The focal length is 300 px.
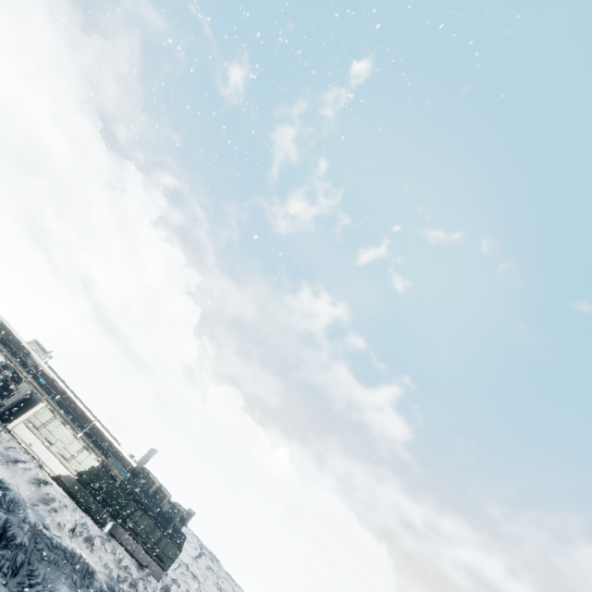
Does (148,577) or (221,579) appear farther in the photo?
(221,579)

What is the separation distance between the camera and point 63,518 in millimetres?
20062

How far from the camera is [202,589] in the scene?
35094mm

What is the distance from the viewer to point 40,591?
35.6 ft

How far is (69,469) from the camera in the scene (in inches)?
977

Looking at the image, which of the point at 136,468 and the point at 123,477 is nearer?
the point at 123,477

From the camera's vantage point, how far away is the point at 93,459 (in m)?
25.9

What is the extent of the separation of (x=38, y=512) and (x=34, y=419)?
854 cm

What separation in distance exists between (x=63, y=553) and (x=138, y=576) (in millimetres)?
16351

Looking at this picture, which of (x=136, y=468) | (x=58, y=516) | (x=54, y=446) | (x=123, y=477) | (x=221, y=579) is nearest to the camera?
(x=58, y=516)

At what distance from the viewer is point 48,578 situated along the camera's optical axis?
1155cm

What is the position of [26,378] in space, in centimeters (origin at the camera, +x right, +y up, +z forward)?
(-2304, -708, 2530)

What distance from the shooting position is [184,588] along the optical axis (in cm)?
3123

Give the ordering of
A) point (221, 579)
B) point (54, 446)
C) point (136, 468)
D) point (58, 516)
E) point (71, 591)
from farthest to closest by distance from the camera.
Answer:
point (221, 579)
point (136, 468)
point (54, 446)
point (58, 516)
point (71, 591)

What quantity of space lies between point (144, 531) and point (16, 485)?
12216mm

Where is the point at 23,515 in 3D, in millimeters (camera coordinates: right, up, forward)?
(-11353, -9156, 12336)

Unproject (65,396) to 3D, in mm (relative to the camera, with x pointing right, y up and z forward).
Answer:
(-21843, -9499, 28016)

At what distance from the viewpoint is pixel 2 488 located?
41.5ft

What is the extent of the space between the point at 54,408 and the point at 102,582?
666 inches

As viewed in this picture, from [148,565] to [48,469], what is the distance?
39.3 ft

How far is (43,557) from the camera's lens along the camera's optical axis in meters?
12.0

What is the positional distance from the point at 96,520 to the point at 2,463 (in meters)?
9.68
